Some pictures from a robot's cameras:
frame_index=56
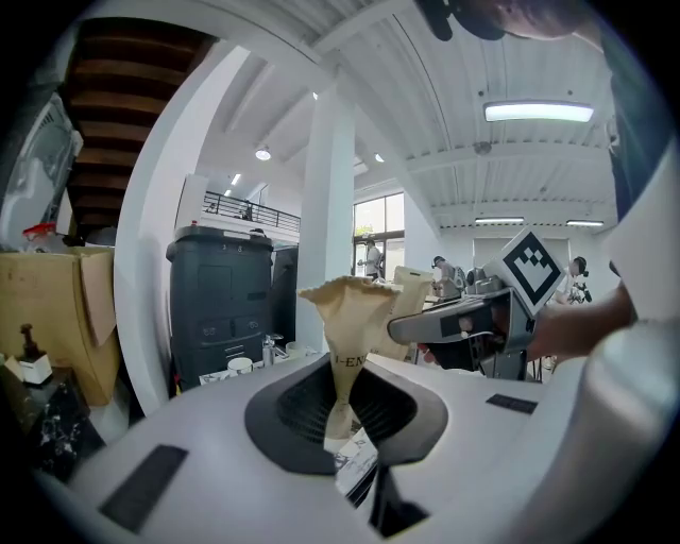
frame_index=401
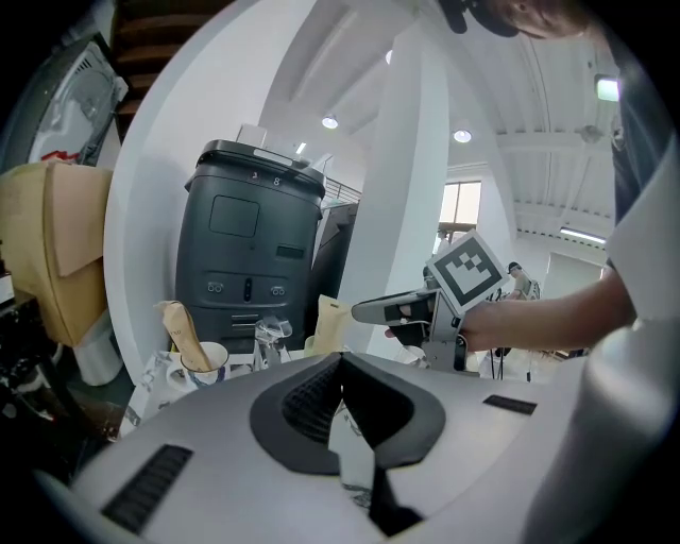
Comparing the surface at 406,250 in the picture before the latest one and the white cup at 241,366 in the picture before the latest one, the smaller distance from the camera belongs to the white cup at 241,366 in the picture before the latest one.
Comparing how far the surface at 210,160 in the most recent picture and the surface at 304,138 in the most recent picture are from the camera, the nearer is the surface at 210,160 in the most recent picture.
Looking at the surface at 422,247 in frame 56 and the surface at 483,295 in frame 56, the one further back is the surface at 422,247 in frame 56.
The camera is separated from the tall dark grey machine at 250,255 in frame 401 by 0.52 metres.
